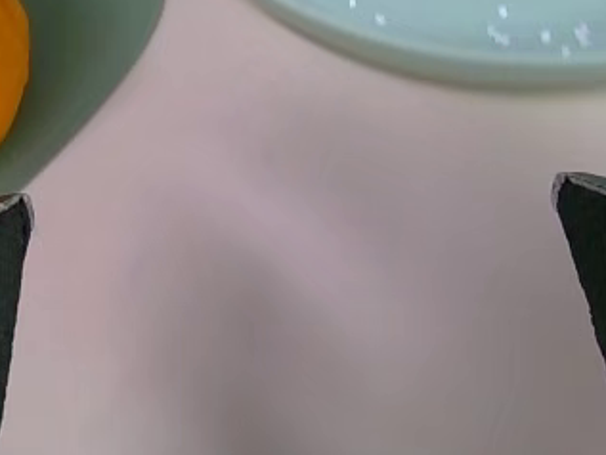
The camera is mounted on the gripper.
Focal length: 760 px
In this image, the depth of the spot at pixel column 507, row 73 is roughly 19 centimetres.
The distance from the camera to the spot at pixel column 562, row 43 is 20 centimetres.
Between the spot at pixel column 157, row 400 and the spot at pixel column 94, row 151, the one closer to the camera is the spot at pixel column 157, row 400.
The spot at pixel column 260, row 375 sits 15 centimetres from the camera.
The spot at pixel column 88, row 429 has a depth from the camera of 15 centimetres.
